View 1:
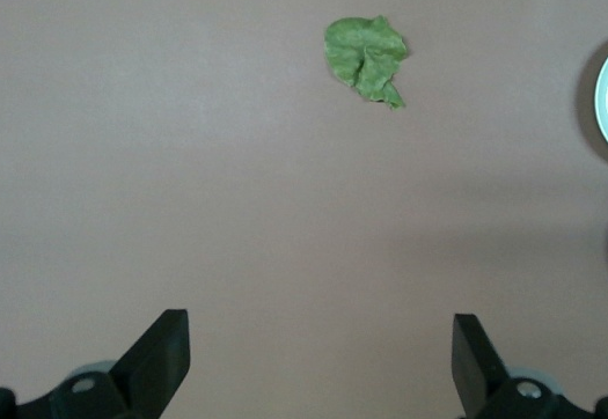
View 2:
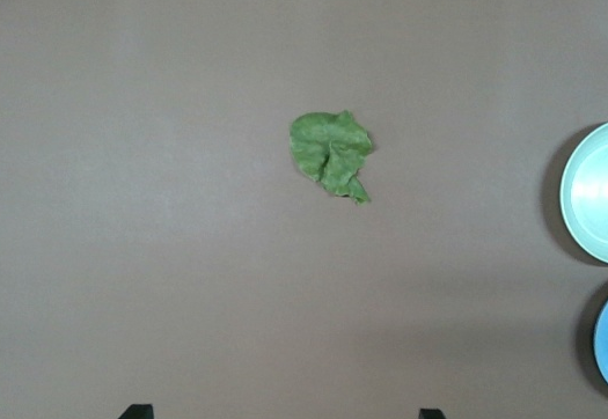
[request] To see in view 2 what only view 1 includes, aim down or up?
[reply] down
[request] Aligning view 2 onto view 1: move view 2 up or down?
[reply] up
